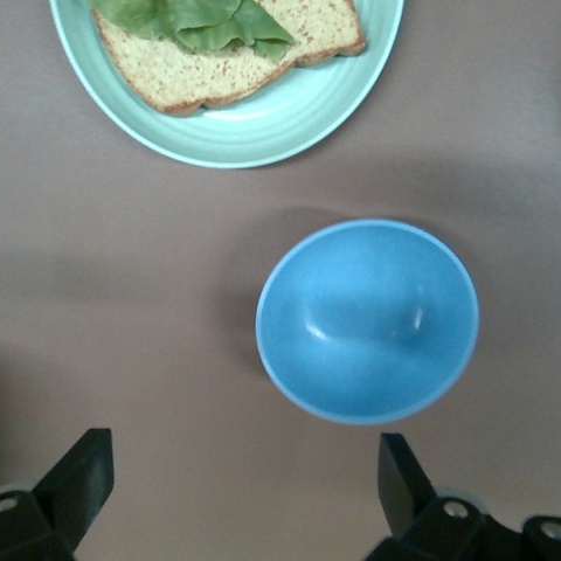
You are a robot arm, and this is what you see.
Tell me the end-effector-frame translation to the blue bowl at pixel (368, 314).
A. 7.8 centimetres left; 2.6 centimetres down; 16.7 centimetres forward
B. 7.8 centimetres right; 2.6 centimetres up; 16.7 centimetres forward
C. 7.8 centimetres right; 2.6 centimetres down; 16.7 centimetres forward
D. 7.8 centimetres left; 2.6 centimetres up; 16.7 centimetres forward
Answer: B
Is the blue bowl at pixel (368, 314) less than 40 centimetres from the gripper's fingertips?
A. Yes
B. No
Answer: A
